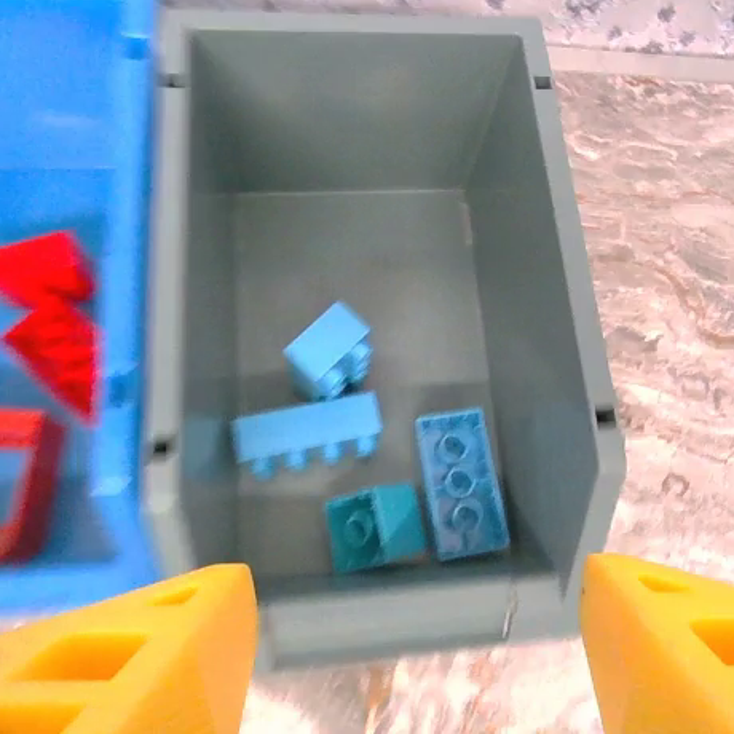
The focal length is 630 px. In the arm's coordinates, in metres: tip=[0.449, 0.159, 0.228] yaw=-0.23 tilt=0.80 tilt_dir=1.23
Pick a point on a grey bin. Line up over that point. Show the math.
Grey bin: at (528, 208)
Going straight down, the gripper lands at: (375, 585)
Gap right in the picture ≈ 0.062 m
Gap up in the picture ≈ 0.144 m
Picture right, in the arm's axes = (cos(yaw), sin(yaw)) = (cos(-0.23), sin(-0.23)) = (0.974, -0.228)
Picture up, in the arm's axes = (-sin(yaw), cos(yaw)) = (0.228, 0.974)
Move = gap right · picture right + gap up · picture up = 0.062 · (0.974, -0.228) + 0.144 · (0.228, 0.974) = (0.093, 0.126) m
Target = tip + move = (0.449, 0.159) + (0.093, 0.126) = (0.542, 0.285) m
Length of the move = √(0.093² + 0.126²) = 0.157 m
Lined up to begin with (within 0.02 m)? 0.157 ≥ 0.02, so no
